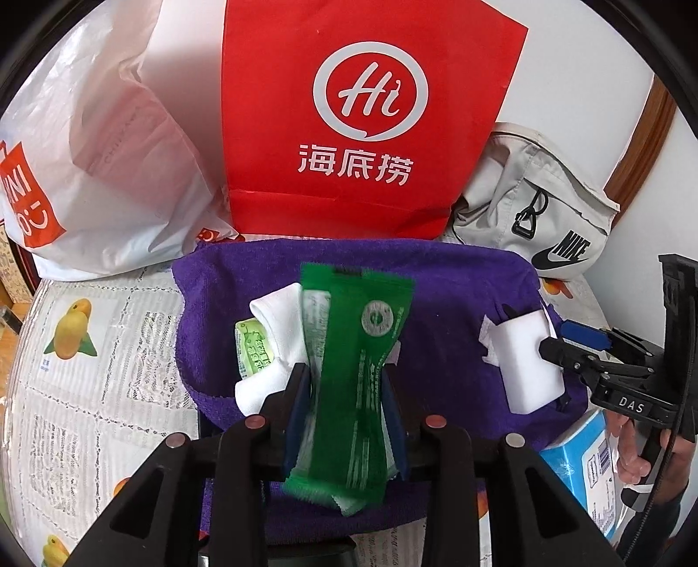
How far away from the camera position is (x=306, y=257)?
0.214 metres

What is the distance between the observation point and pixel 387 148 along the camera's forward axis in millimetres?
189

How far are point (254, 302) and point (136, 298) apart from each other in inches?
6.02

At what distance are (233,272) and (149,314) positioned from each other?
87mm

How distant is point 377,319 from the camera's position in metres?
0.125

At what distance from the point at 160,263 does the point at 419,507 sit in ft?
0.939

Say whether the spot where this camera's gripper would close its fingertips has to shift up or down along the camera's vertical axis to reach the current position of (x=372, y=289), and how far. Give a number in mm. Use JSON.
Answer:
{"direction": "up", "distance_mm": 41}

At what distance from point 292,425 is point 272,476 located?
0.019 m

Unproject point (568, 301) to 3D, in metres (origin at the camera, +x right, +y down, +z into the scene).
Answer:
(0.358, -0.003, 0.319)

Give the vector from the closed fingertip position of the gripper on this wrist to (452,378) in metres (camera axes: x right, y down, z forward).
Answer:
(0.089, 0.027, 0.071)

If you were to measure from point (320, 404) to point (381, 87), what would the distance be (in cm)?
20.6

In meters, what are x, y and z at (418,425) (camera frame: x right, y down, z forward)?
(0.023, 0.038, 0.074)

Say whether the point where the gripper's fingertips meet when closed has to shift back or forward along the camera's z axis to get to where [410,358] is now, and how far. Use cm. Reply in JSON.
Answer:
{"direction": "forward", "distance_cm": 7.6}

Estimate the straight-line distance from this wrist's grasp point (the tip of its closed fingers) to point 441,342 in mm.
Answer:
123

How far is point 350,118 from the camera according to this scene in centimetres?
16.7

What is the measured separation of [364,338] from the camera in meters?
0.125

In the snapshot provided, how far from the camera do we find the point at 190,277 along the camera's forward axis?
0.573ft

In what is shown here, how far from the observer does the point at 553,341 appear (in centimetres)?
16.1

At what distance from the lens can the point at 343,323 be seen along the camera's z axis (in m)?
0.127

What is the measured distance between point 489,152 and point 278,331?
11.33 inches

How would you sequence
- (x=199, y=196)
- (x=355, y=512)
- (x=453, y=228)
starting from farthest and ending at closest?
(x=453, y=228), (x=199, y=196), (x=355, y=512)

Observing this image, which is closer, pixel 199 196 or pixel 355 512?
pixel 355 512

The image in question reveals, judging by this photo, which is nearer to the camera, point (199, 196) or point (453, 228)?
point (199, 196)

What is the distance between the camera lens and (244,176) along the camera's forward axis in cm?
20.5

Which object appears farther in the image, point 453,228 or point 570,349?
point 453,228

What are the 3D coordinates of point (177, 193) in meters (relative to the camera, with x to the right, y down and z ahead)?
(-0.141, -0.092, 0.181)

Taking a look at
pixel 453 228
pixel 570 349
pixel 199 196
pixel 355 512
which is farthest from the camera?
pixel 453 228
